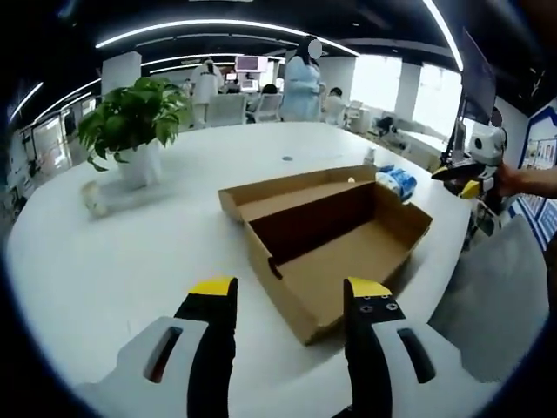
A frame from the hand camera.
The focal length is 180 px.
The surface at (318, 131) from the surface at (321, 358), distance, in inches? 42.1 inches
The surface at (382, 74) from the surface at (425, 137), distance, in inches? 113.6 inches
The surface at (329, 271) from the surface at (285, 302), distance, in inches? 4.5 inches
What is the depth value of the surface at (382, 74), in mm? 3732 millimetres
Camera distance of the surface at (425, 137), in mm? 2314 millimetres
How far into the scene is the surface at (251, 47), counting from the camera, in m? 4.626 metres
